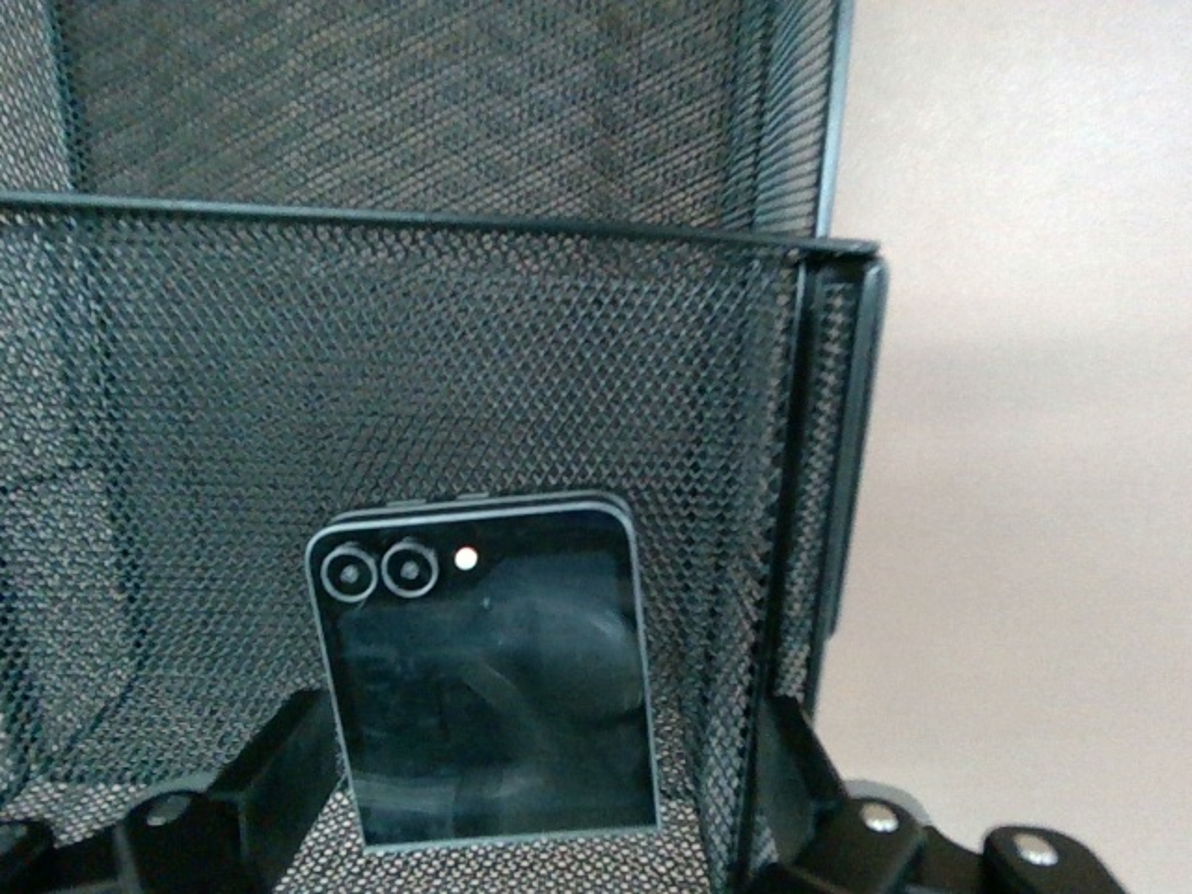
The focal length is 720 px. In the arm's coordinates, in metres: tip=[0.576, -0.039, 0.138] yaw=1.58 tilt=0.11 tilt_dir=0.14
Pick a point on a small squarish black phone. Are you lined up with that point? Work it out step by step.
Small squarish black phone: pixel (487, 671)
Going straight down, the gripper lands at: (553, 711)
Gap right in the image ≈ -0.015 m
Gap up in the image ≈ 0.010 m
Image right, in the arm's axes = (cos(yaw), sin(yaw)) = (cos(1.58), sin(1.58)) = (-0.009, 1.000)
Image up, in the arm's axes = (-sin(yaw), cos(yaw)) = (-1.000, -0.009)
Move = gap right × image right + gap up × image up = -0.015 × (-0.009, 1.000) + 0.010 × (-1.000, -0.009) = (-0.010, -0.015) m
Target = tip + move = (0.576, -0.039) + (-0.010, -0.015) = (0.566, -0.054) m
Distance to move = √((-0.010)² + (-0.015)²) = 0.018 m
Lined up (within 0.02 m)? 0.018 < 0.02, so yes
